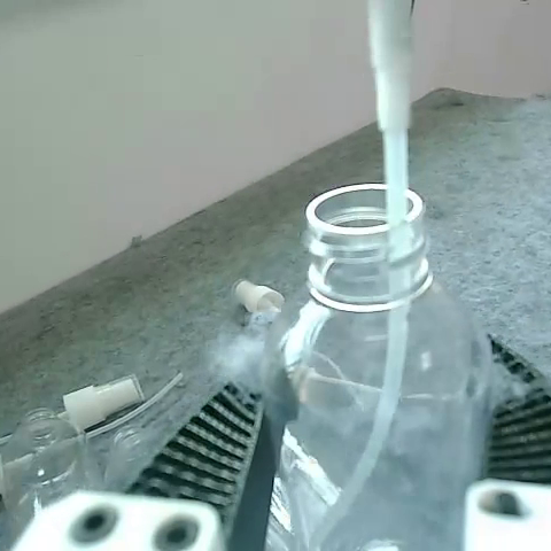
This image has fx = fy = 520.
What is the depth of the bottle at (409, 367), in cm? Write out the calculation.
True span ≈ 4.7 cm
Edge pixels: (264, 367), (490, 367)
Apparent span = 490 − 264 = 226 px
Distance from the camera = focal length × true span / apparent span = 520 × 4.7 / 226 = 10.8 cm
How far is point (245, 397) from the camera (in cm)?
11.1
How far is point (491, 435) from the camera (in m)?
0.094
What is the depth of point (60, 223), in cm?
44.7
